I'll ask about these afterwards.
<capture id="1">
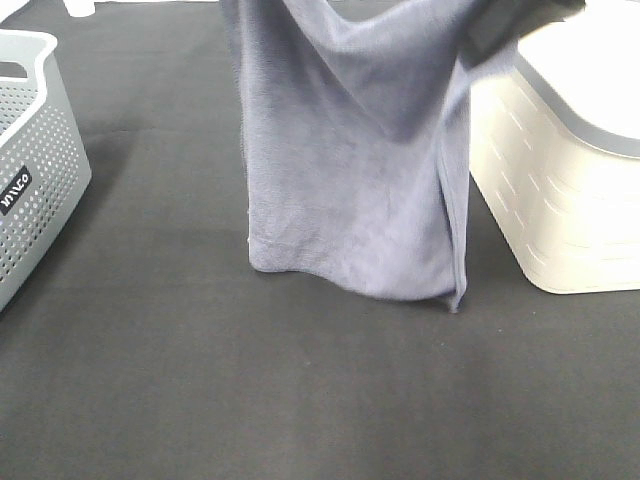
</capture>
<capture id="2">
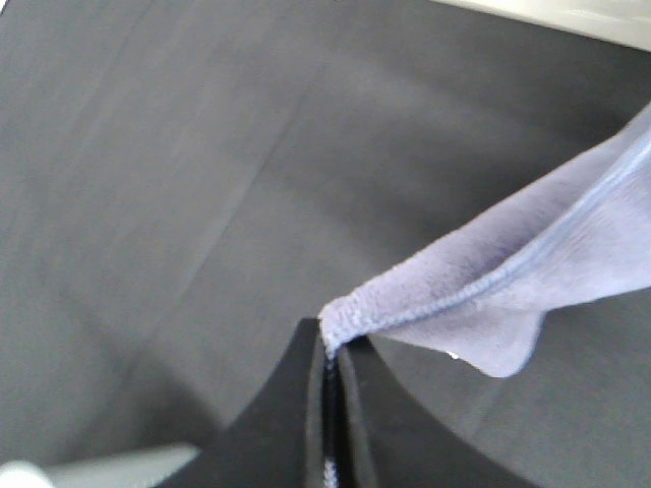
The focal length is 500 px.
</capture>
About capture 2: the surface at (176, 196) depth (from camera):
60.9 cm
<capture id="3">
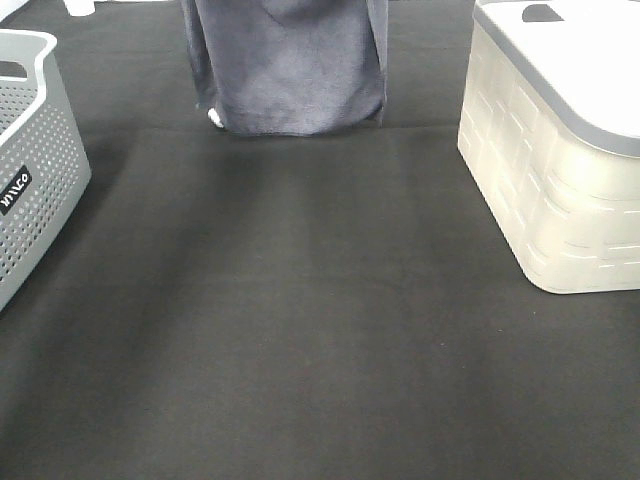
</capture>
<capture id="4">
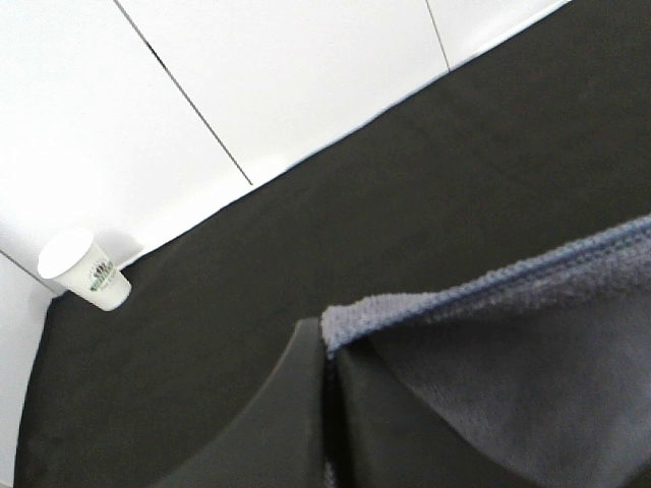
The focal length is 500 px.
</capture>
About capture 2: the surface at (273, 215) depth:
54.8 cm
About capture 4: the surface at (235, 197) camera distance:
86.8 cm
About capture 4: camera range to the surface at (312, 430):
7.3 cm
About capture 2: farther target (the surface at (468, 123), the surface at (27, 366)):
the surface at (27, 366)
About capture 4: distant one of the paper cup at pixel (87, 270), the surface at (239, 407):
the paper cup at pixel (87, 270)
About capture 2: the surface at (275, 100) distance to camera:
57.9 cm
